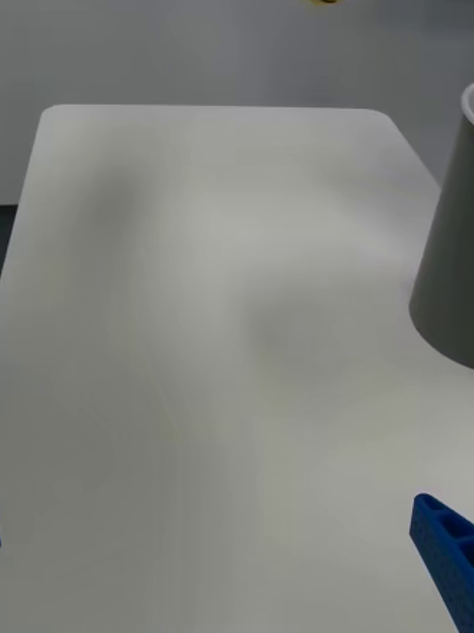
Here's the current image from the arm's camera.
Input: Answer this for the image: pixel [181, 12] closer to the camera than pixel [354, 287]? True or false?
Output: false
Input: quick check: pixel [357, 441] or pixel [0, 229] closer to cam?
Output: Pixel [357, 441] is nearer.
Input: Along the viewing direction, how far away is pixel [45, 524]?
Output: It's 39.0 cm away.
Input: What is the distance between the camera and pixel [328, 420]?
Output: 50.4 cm or so.
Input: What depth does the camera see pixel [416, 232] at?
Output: Around 74.9 cm.
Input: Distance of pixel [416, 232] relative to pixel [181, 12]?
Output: Approximately 125.3 cm.
